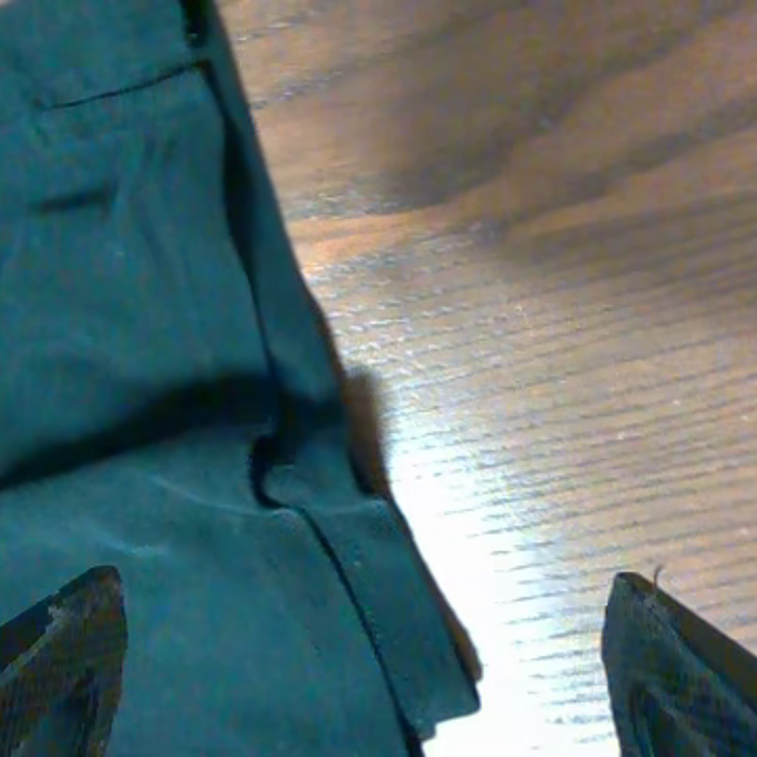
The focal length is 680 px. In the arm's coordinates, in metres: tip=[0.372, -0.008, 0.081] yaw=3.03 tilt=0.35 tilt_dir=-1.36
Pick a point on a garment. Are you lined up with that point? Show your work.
Garment: at (19, 381)
Spot straight below the gripper: (405, 471)
Gap right in the picture ~ -0.110 m
Gap up in the picture ~ 0.023 m
Picture right, in the arm's axes = (cos(yaw), sin(yaw)) = (cos(3.03), sin(3.03)) = (-0.994, 0.111)
Picture up, in the arm's axes = (-sin(yaw), cos(yaw)) = (-0.111, -0.994)
Move = gap right * picture right + gap up * picture up = -0.110 * (-0.994, 0.111) + 0.023 * (-0.111, -0.994) = (0.107, -0.035) m
New position = tip + move = (0.372, -0.008) + (0.107, -0.035) = (0.479, -0.043) m
Length of the move = sqrt(0.107**2 + (-0.035)**2) = 0.113 m
Lined up (within 0.02 m)? 0.113 >= 0.02, so no
